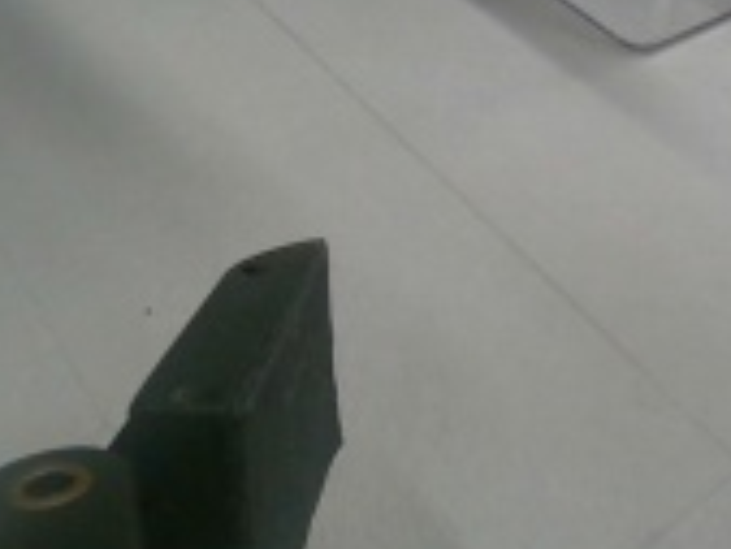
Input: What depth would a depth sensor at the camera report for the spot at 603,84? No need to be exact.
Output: 25 cm
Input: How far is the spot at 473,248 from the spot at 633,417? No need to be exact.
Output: 5 cm
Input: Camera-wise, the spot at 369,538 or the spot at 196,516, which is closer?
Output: the spot at 196,516
